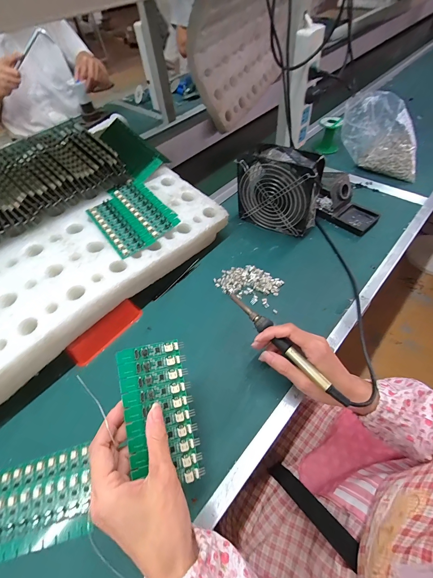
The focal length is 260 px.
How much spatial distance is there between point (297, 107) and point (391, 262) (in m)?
0.429

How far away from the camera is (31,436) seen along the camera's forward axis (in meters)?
0.366

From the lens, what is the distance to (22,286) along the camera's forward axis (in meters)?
0.386

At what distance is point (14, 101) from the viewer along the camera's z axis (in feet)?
3.440

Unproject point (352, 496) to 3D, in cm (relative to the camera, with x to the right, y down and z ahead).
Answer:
(18.3, 27.9, 35.6)

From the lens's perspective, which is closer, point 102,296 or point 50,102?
point 102,296

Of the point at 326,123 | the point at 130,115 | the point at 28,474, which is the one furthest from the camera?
the point at 130,115

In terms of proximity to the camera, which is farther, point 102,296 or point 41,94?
point 41,94

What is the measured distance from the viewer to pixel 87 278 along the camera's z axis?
15.49 inches

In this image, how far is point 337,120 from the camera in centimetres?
70.9

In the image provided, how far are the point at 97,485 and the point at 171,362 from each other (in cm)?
11.4

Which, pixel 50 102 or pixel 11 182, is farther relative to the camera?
pixel 50 102

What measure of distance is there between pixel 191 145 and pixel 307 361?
0.728m

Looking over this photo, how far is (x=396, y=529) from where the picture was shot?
0.232 meters

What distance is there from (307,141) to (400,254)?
0.424 metres

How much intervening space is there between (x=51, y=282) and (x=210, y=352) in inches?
10.14

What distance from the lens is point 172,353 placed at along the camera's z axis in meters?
0.284

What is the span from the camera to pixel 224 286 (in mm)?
486

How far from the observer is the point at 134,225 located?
0.454m

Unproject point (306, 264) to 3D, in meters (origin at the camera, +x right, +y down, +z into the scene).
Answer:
(0.170, -0.046, 0.501)

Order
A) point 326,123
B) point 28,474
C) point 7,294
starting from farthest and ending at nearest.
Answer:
point 326,123 > point 7,294 > point 28,474

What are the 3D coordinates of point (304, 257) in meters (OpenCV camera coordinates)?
(0.169, -0.061, 0.512)

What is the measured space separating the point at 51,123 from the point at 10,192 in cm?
90.6
